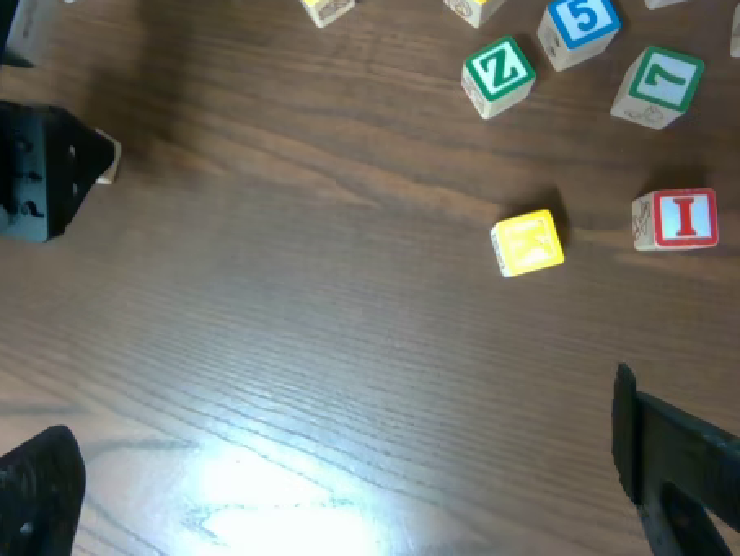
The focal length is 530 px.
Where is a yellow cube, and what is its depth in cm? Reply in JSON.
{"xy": [525, 240], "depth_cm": 28.7}
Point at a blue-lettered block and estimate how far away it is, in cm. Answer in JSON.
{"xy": [581, 26], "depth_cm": 28.7}
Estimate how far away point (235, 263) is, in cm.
35.0
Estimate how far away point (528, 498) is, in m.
0.307
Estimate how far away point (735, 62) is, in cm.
30.0
